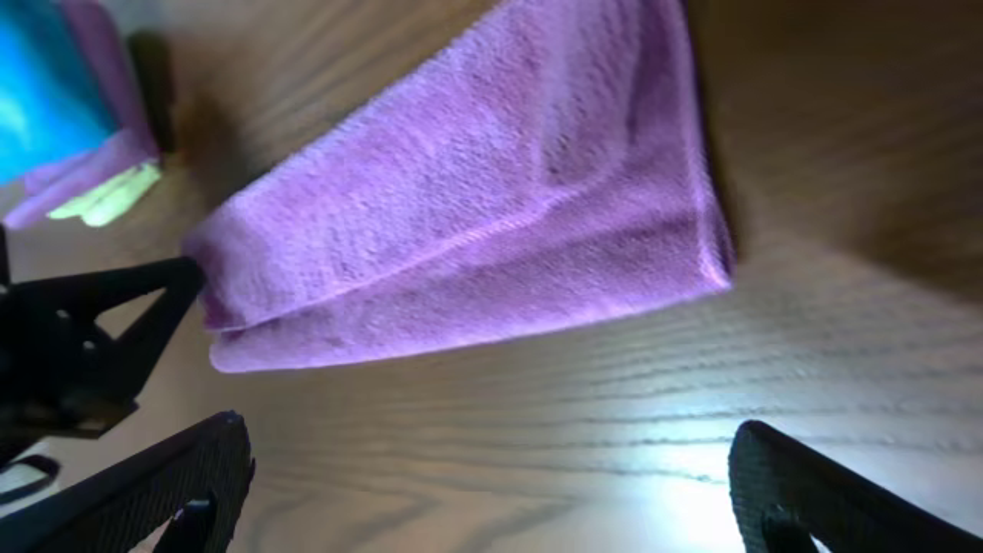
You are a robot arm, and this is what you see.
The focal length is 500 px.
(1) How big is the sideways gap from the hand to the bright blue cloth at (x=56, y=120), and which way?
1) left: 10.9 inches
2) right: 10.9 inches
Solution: 1)
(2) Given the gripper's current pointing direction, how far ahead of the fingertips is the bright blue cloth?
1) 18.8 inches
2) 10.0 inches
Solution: 2)
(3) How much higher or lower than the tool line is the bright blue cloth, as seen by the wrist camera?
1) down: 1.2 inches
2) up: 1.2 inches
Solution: 2)
